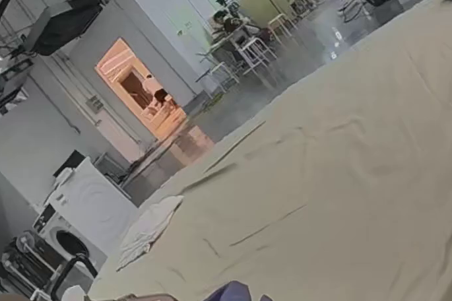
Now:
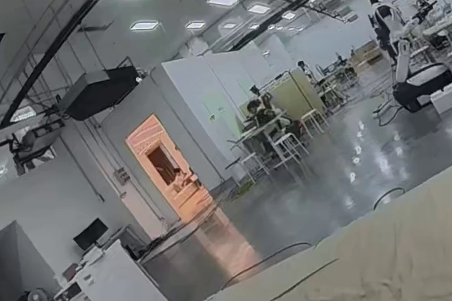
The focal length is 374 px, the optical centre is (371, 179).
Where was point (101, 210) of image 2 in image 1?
[78, 141]
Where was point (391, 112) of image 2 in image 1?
[357, 9]
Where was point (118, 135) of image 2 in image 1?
[87, 64]
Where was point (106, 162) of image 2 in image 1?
[78, 93]
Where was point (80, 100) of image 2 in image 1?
[44, 35]
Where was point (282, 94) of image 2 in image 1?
[249, 2]
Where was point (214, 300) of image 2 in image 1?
[165, 186]
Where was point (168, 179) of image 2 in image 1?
[143, 103]
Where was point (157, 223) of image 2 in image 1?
[134, 146]
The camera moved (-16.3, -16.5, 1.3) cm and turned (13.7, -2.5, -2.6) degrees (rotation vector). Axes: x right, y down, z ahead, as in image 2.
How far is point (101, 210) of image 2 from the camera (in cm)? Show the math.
Match in image 1: (78, 141)
Lens distortion: too large to triangulate
Depth ≈ 664.2 cm
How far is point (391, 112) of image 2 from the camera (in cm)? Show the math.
Match in image 1: (357, 9)
Lens distortion: too large to triangulate
Depth ≈ 493.7 cm
